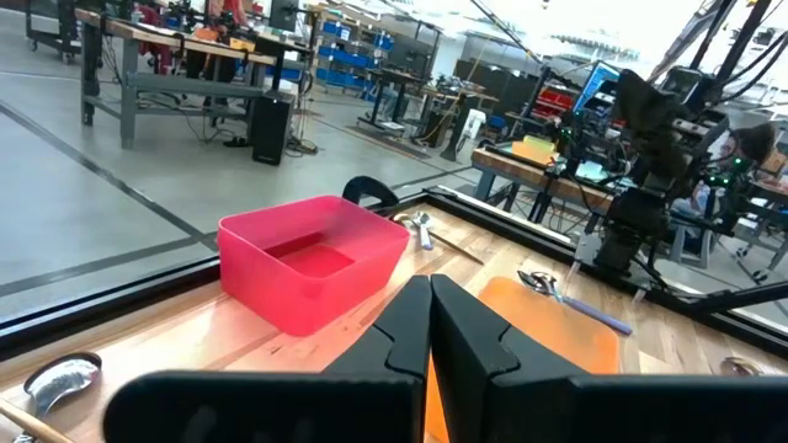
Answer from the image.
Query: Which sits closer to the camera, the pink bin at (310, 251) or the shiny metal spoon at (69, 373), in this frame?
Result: The shiny metal spoon.
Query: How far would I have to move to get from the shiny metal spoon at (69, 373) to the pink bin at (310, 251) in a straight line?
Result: 26.5 centimeters.
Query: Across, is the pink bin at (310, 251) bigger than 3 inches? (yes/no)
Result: Yes.
